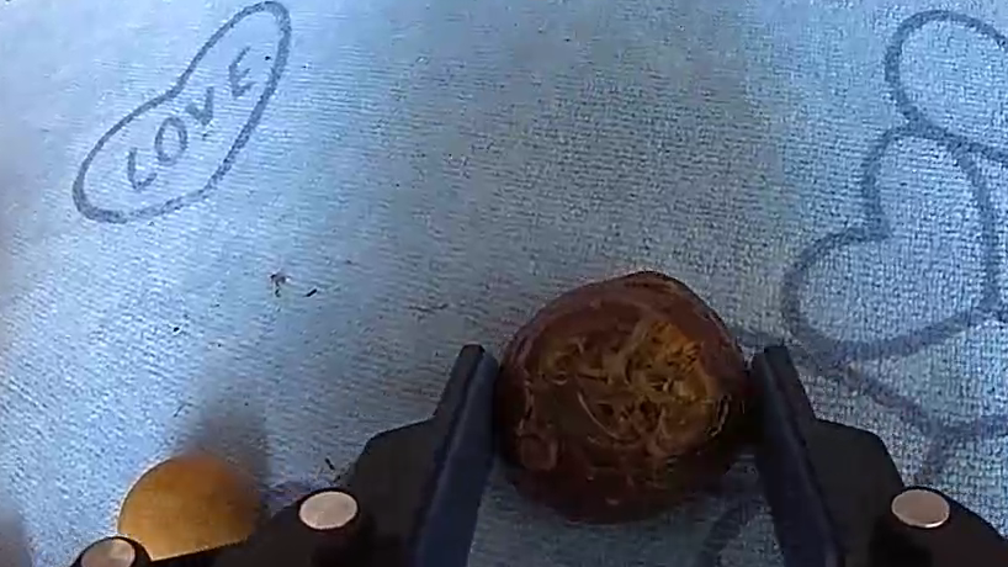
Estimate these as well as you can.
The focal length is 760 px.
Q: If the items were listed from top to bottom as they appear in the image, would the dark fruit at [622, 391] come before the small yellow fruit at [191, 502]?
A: Yes
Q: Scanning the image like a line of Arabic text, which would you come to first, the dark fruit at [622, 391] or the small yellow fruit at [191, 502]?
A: The dark fruit
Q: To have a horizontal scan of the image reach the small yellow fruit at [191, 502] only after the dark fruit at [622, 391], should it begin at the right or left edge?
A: Right
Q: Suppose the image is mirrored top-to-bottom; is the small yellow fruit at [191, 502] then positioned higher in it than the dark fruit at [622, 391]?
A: Yes
